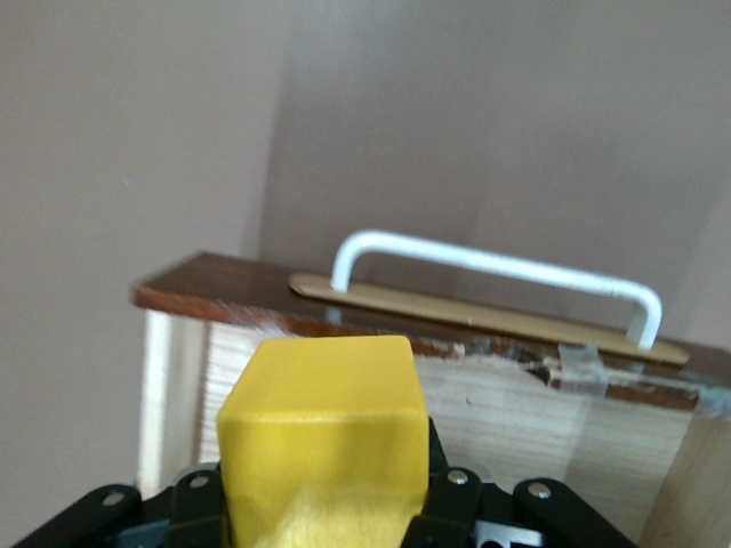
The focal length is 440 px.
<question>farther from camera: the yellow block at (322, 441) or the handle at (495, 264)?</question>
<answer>handle</answer>
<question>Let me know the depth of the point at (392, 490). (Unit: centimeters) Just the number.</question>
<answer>10.6</answer>
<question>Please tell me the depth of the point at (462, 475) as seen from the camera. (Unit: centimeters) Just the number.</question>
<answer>11.4</answer>
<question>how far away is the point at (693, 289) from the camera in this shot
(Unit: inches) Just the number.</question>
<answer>14.4</answer>
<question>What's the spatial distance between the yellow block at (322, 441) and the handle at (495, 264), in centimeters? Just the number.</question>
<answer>13.5</answer>
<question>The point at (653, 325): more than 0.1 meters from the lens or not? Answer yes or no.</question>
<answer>yes</answer>
